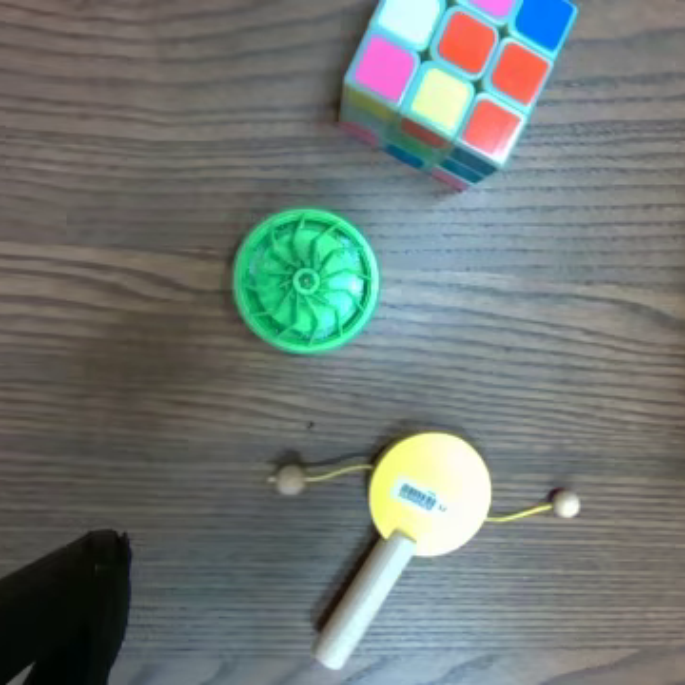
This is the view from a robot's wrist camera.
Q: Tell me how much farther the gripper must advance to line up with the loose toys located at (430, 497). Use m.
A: Approximately 0.124 metres.
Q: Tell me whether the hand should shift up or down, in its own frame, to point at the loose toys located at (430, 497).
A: It's down.
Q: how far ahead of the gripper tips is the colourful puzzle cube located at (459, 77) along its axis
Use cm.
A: Estimated 13.2 centimetres.
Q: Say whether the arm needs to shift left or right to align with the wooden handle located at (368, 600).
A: Left for the wooden handle located at (368, 600).
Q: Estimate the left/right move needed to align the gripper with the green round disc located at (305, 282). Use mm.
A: Roughly 44 millimetres left.
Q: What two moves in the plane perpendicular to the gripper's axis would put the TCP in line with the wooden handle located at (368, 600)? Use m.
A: Move 0.025 metres left and 0.124 metres down.
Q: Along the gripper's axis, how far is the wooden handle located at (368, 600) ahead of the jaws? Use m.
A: 0.102 metres more.
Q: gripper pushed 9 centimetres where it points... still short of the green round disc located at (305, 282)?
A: yes
